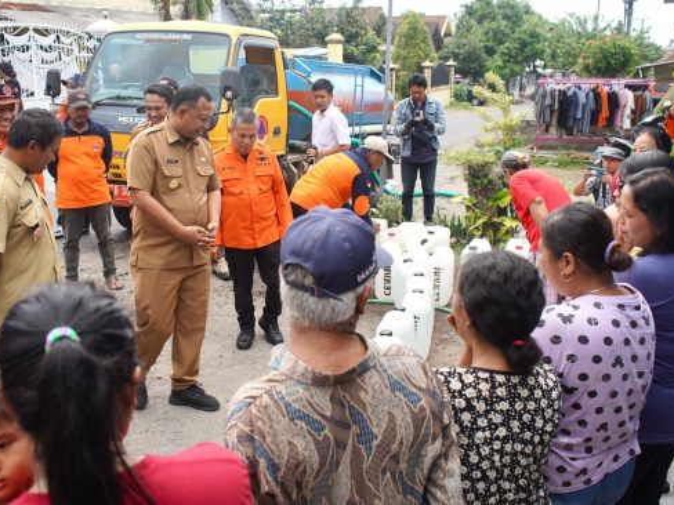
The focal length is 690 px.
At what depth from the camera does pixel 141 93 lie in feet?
24.0

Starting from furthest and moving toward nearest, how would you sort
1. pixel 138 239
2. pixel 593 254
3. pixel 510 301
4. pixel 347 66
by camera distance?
pixel 347 66 > pixel 138 239 > pixel 593 254 > pixel 510 301

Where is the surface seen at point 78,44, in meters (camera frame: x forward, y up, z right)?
(16.53, 4.99, -6.21)

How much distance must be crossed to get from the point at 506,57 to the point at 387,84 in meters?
31.3

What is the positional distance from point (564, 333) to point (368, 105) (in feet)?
34.7

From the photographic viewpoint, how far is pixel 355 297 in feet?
4.94

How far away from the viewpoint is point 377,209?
8167 mm

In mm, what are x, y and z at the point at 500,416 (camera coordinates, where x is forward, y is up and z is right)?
(1804, -424, 423)

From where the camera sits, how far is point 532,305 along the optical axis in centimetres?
181

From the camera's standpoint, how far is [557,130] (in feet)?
57.4

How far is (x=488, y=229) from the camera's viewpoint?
7568 millimetres

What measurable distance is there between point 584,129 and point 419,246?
39.9 feet

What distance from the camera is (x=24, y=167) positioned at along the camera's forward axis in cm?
324

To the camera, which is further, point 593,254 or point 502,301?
point 593,254

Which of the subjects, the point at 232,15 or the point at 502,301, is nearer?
the point at 502,301

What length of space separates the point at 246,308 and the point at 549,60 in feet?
131

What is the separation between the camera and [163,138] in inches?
154

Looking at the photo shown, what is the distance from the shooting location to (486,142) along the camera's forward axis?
1197 cm

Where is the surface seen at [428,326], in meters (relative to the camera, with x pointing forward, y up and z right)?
(4.95, -0.53, 0.65)

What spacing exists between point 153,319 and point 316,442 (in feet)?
8.75

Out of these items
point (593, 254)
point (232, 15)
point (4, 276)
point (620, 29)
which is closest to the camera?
point (593, 254)

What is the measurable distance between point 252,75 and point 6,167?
4.90 m

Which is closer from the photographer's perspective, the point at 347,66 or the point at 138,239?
the point at 138,239
